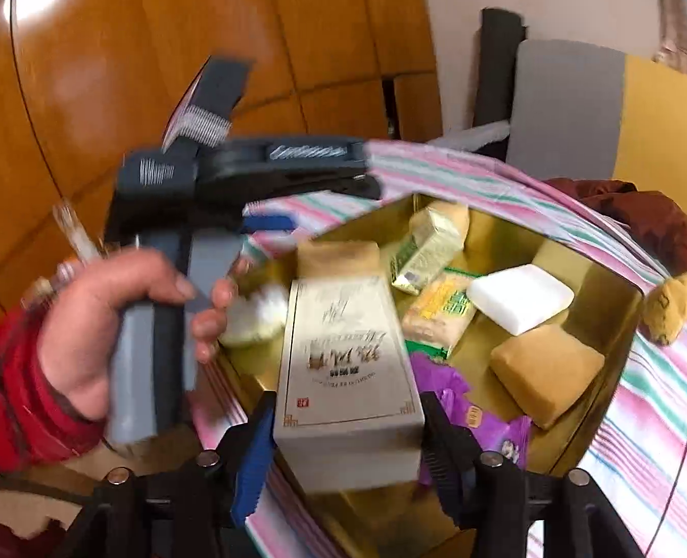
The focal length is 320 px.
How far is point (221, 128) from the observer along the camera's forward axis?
0.139 metres

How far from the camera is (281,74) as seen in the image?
83.1 centimetres

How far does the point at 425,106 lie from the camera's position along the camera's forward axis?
1224mm

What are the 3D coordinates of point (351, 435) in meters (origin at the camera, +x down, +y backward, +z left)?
(0.051, -0.093, -0.003)

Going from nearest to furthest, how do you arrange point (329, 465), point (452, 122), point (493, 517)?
point (493, 517), point (329, 465), point (452, 122)

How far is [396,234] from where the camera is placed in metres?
0.367

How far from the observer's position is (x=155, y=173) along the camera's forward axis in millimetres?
114

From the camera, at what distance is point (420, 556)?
0.117 meters

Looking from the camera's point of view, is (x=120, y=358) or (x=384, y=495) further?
(x=384, y=495)

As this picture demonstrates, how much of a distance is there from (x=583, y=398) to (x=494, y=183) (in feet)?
1.298

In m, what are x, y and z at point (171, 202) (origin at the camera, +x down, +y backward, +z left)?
(-0.036, -0.123, 0.076)

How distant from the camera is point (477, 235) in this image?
32.8 cm

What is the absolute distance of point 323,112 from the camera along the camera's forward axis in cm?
98.2

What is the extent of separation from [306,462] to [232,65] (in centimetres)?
20.8

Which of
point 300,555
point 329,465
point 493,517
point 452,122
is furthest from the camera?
point 452,122

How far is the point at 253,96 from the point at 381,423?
0.986 meters

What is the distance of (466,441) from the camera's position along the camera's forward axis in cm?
8.0

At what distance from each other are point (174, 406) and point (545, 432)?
0.221 metres

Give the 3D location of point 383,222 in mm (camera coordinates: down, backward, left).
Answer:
(-64, -352, -46)

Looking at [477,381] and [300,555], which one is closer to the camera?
[300,555]

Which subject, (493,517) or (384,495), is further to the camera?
(384,495)

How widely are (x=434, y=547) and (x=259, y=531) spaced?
0.359 feet

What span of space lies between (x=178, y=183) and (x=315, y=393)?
0.105 metres
